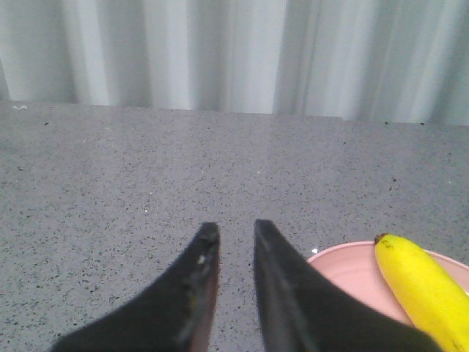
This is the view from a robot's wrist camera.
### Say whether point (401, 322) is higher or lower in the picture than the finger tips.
lower

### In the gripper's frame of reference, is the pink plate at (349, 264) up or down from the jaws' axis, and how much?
down: 12.6 centimeters

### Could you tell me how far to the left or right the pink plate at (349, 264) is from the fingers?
right: 10.4 centimeters

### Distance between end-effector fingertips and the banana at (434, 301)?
20.6 centimeters

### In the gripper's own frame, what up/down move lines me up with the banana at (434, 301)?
down: 10.8 centimeters

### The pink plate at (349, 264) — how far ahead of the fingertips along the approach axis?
17.1 centimeters

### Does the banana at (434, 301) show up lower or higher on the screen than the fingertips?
lower

